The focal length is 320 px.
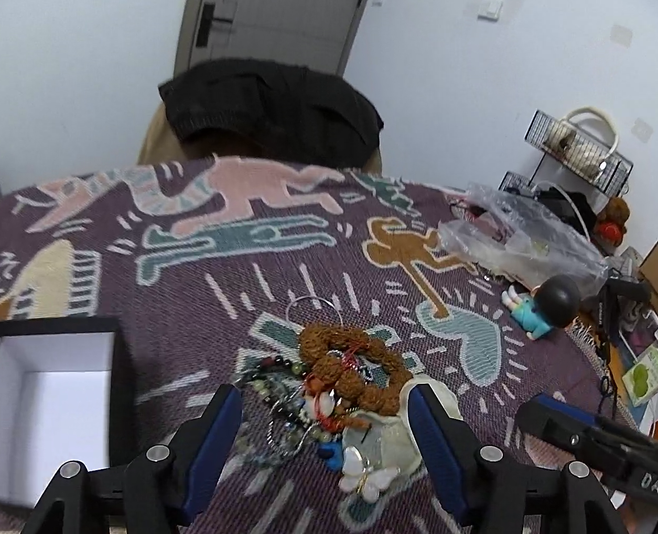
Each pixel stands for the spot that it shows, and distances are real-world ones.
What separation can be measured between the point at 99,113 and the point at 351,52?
1.31 metres

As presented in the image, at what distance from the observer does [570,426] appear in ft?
0.38

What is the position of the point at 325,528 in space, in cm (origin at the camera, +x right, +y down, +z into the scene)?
(-0.1, 15.2, 14.3)

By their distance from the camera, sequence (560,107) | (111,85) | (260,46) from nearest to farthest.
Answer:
1. (560,107)
2. (111,85)
3. (260,46)

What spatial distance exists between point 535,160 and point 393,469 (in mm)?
937

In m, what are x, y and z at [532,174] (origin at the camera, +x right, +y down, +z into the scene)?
(0.594, -0.289, 0.786)

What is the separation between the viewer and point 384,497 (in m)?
0.17

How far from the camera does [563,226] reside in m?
0.40

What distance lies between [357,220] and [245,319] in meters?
0.24

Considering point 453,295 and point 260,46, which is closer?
point 453,295

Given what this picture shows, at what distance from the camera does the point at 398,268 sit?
37.3cm

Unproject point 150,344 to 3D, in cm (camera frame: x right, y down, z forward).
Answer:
(-13.4, 5.5, 21.1)

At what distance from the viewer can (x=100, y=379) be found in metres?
0.17

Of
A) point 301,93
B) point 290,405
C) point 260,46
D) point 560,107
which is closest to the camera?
point 290,405

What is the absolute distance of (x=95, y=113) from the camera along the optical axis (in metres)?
1.10

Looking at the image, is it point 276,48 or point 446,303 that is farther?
point 276,48

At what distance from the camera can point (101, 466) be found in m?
0.13

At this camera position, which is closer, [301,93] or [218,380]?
[218,380]

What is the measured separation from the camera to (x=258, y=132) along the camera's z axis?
59.1 centimetres

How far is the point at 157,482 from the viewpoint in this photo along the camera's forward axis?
54 mm

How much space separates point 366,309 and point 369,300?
0.01 meters

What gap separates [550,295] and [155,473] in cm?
39.4

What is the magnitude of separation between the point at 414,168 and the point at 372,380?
3.761 ft
